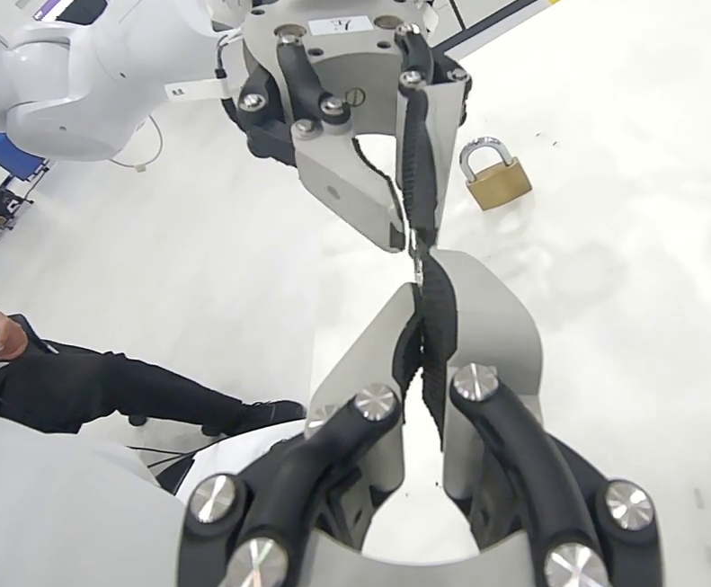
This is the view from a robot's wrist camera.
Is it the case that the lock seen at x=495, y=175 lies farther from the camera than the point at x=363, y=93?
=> Yes.
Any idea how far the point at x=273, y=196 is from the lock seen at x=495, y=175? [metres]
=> I'd say 1.982 m.
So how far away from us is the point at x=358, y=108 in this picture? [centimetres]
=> It's about 17.6 cm away.
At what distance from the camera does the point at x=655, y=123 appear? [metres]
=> About 0.288 m.
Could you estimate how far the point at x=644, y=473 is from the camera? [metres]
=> The point at x=644, y=473 sits about 0.187 m away.
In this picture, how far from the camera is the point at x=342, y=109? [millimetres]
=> Somewhere near 144 mm.
